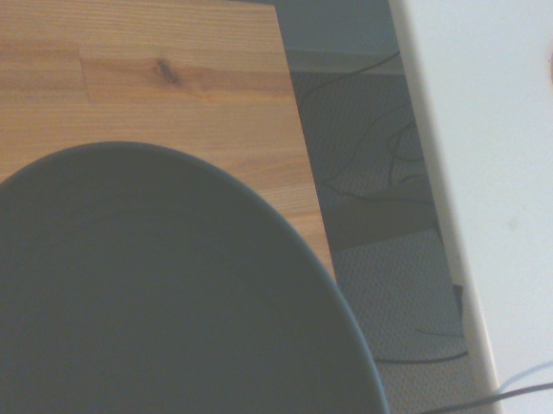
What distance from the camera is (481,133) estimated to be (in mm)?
616

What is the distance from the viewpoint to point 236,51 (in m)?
0.480

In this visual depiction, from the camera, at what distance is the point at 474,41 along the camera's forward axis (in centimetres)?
64.2

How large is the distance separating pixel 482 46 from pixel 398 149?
1.037 meters

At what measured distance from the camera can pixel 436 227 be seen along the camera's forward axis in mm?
716

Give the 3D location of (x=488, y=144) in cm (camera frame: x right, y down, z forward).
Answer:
(22.3, -6.6, 61.8)

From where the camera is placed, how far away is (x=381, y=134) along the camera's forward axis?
1.651 meters

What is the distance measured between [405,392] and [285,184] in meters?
1.190

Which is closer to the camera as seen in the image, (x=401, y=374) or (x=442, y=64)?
(x=442, y=64)

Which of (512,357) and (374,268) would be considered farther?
(374,268)

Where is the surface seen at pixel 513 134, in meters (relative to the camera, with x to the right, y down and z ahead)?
(0.260, -0.079, 0.646)

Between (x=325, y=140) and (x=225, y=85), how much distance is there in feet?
3.525

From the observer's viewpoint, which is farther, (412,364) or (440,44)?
(412,364)

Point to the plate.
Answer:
(156, 308)

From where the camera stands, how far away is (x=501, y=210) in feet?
1.989

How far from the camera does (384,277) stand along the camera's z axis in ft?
5.108

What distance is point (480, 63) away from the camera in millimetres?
640

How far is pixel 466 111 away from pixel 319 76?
102.5 cm
